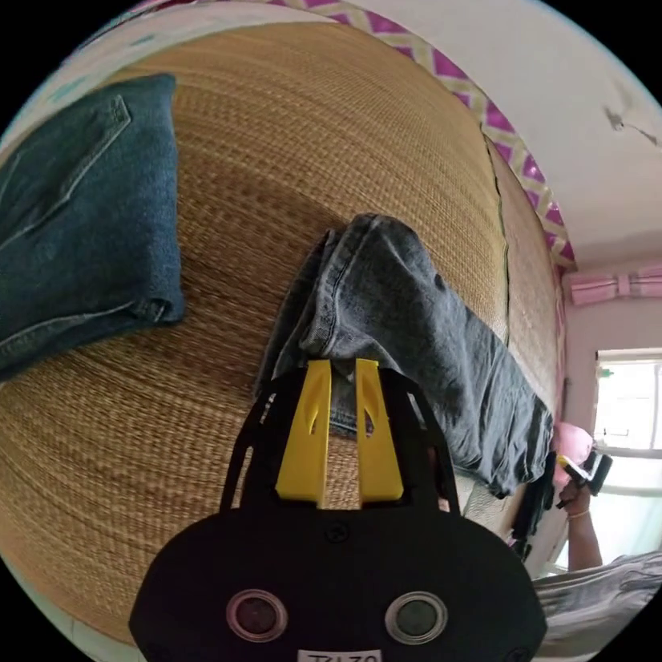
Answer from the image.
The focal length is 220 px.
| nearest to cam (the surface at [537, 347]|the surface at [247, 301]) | The surface at [247, 301]. |
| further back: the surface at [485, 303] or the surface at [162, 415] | The surface at [485, 303]. |
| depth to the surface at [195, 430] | 16.8 centimetres. |
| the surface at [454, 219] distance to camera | 41.9 centimetres. |
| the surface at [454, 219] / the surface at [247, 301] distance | 46.0 centimetres. |
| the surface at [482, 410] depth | 37.5 centimetres. |
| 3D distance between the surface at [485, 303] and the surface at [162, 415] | 57.5 centimetres. |
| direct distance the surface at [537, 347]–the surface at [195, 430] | 119.8 centimetres. |
